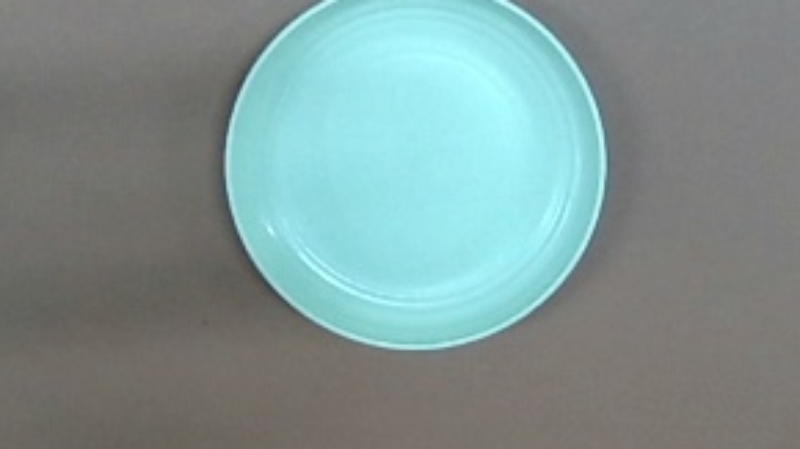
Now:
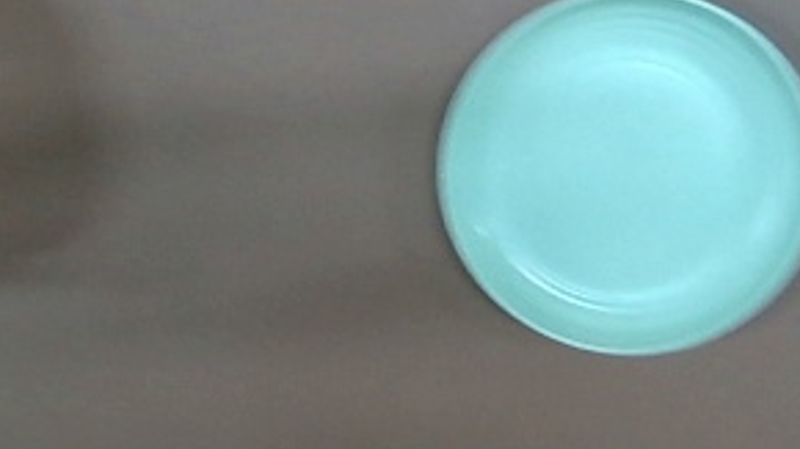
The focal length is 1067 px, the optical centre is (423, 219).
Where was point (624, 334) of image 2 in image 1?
[417, 329]
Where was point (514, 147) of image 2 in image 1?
[300, 141]
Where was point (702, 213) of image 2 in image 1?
[491, 205]
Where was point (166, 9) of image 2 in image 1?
out of view
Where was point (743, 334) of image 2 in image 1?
[534, 324]
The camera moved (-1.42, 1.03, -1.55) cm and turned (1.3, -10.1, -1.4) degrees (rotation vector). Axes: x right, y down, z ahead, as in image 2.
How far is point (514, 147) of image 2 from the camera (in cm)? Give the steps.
Same point in image 1: (300, 141)
Lens distortion: small
With the camera's turn undone = (300, 141) rotated by (-1.3, 10.1, 1.4) degrees = (490, 165)
Parallax in x = 490 - 514 = -24 px
Pixels from centre = 490 - 423 = 67 px
Depth = (focal length * move right - pixels from centre * move ahead) / parallax = (1067 * (-1.42) - 67 * (-1.55)) / (-24) = (-1515.14 - (-103.85)) / (-24) = -1411.29 / (-24) = 58.8 cm
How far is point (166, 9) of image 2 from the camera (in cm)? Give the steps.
Same point in image 1: out of view, so can't triangulate
Depth by eye: about 60.7 cm
